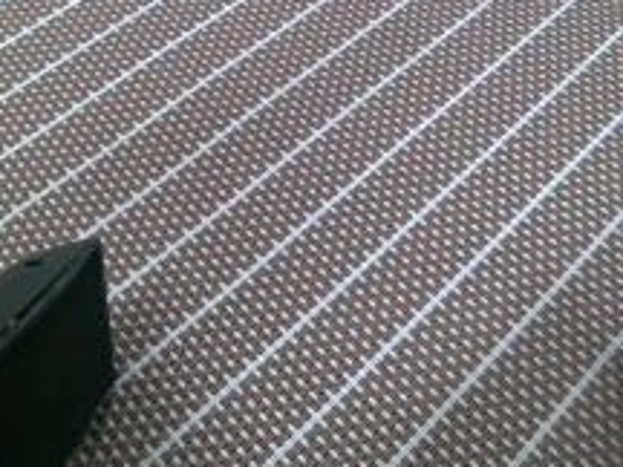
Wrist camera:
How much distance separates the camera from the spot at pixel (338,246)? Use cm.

About 10.9 cm from the camera.

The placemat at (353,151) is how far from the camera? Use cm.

It's about 11.9 cm away.

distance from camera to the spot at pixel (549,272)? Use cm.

Approximately 10.7 cm.

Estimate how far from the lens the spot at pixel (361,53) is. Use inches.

Approximately 5.1 in.

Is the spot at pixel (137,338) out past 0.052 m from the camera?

yes

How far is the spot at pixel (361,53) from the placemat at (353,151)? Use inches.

Roughly 1.0 in in a straight line.

